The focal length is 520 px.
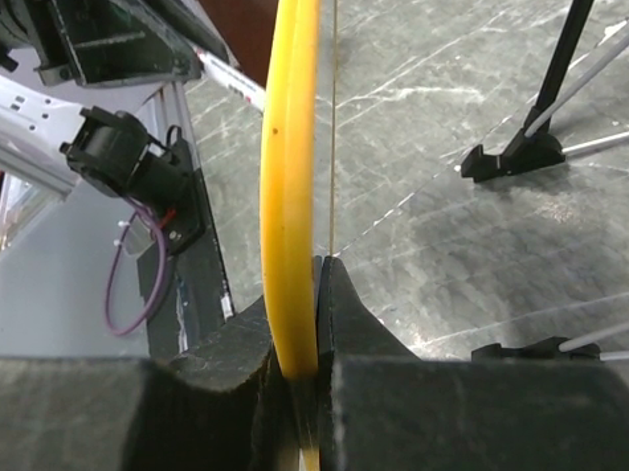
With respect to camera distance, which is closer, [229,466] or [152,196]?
[229,466]

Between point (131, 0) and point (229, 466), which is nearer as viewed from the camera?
point (229, 466)

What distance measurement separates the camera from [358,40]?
1.974ft

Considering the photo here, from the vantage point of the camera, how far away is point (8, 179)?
1209 millimetres

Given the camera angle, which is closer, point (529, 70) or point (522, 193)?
point (522, 193)

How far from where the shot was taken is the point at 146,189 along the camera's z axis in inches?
25.14

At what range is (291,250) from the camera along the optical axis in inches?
2.85

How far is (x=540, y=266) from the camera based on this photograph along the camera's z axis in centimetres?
35.1

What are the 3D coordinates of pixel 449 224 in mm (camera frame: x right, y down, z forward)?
(108, -9, 411)

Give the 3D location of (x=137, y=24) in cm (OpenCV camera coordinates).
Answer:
(-9.2, -10.9, 26.5)

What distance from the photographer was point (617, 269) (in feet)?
1.046

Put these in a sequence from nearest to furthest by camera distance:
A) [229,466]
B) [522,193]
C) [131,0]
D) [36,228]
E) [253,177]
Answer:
[229,466], [131,0], [522,193], [253,177], [36,228]

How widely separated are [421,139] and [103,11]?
0.946 ft

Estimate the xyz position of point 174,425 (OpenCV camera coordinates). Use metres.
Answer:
(-0.011, 0.014, 0.040)

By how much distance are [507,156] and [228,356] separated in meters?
0.341

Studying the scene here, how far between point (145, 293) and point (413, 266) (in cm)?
36.2

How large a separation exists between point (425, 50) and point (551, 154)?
0.694 feet

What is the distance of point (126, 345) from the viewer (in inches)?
24.16

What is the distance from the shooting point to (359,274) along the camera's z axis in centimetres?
44.8

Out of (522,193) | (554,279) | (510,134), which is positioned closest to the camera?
(554,279)

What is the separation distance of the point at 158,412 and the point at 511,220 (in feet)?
1.238

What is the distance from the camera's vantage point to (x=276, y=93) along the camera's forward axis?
7.2 centimetres

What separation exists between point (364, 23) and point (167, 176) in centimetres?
30.7
